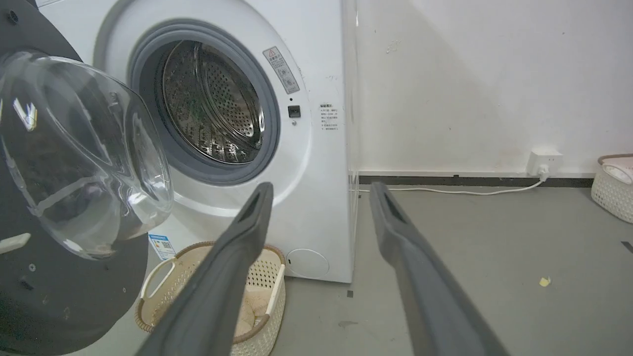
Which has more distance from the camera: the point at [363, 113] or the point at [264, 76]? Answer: the point at [363, 113]
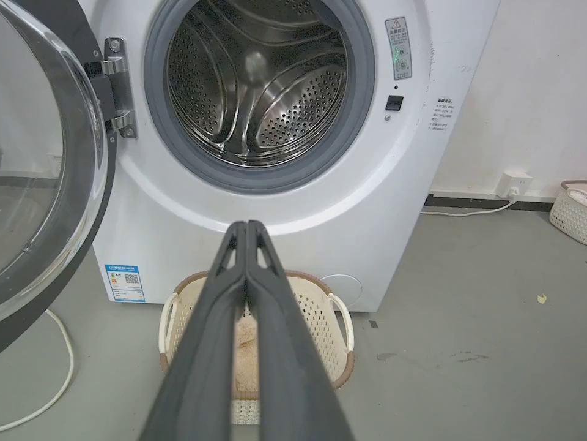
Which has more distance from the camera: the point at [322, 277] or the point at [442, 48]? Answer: the point at [322, 277]
